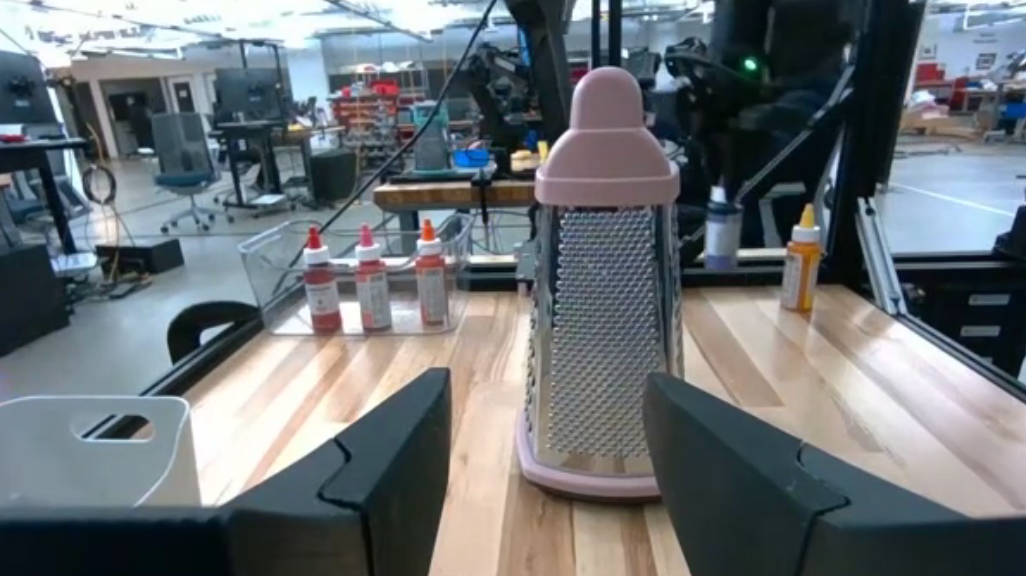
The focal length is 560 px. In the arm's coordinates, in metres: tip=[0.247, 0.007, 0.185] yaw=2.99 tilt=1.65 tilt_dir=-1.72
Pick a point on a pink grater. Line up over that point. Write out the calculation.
Pink grater: at (600, 287)
Going straight down, the gripper lands: below the image
Offset right in the image ≈ 0.044 m
Offset up in the image ≈ 0.213 m
Image right, in the arm's axes = (cos(yaw), sin(yaw)) = (cos(2.99), sin(2.99)) = (-0.989, 0.151)
Image up, in the arm's axes = (-sin(yaw), cos(yaw)) = (-0.151, -0.989)
Move = offset right * image right + offset up * image up = 0.044 * (-0.989, 0.151) + 0.213 * (-0.151, -0.989) = (-0.076, -0.204) m
Target = tip + move = (0.247, 0.007) + (-0.076, -0.204) = (0.171, -0.197) m
Length of the move = sqrt((-0.076)^2 + (-0.204)^2) = 0.218 m
Lined up to begin with (within 0.02 m)? 0.218 >= 0.02, so no
